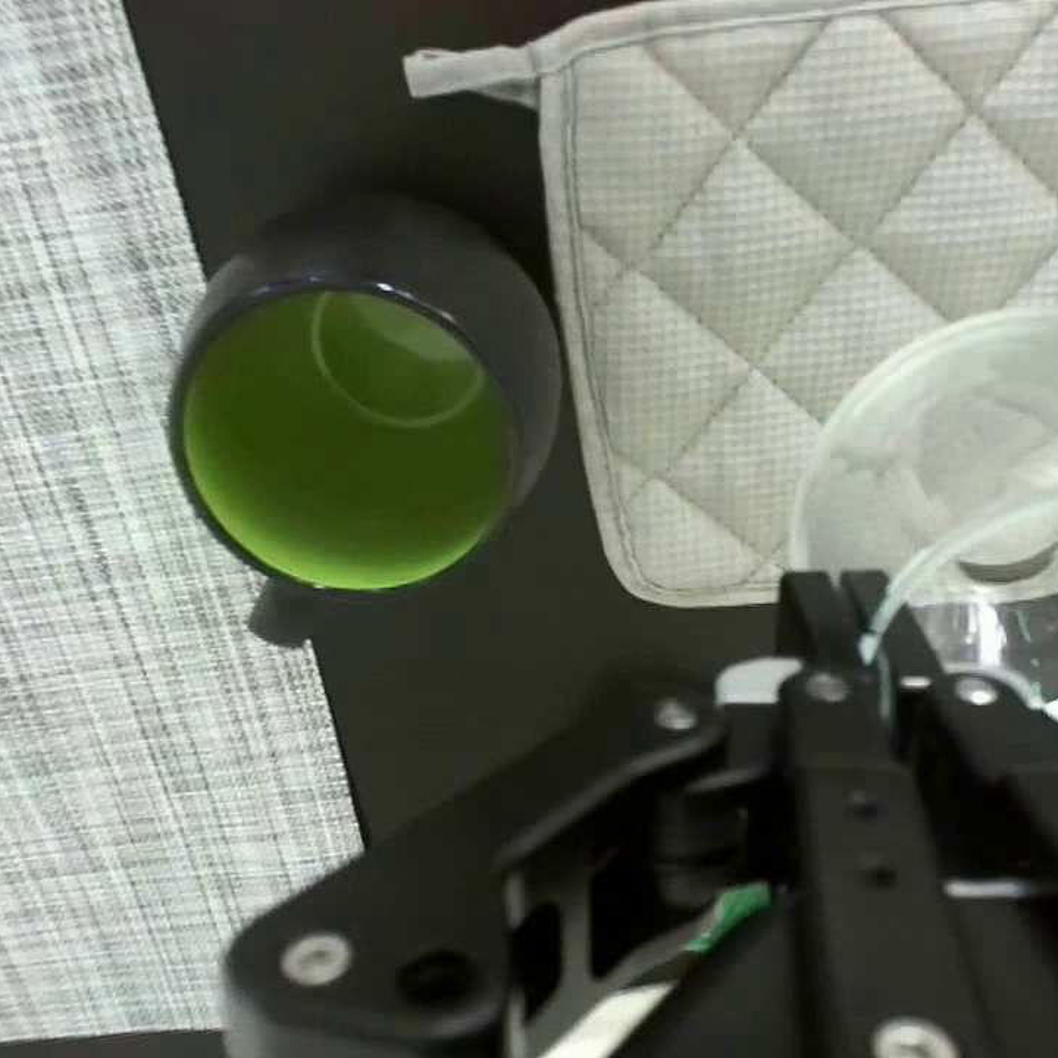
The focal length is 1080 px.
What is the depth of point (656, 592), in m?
0.41
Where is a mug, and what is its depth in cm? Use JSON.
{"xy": [360, 425], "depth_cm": 36.1}
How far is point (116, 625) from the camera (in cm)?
41.2
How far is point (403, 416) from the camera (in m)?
0.37
